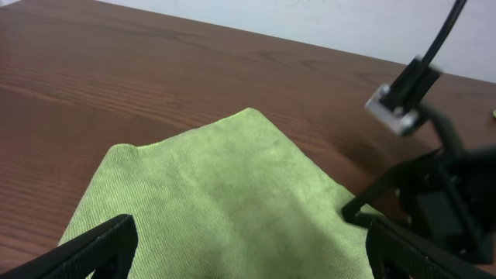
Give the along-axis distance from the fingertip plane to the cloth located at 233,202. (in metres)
0.128 m

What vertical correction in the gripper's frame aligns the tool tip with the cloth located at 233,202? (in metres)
down: 0.095 m

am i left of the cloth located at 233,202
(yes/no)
no

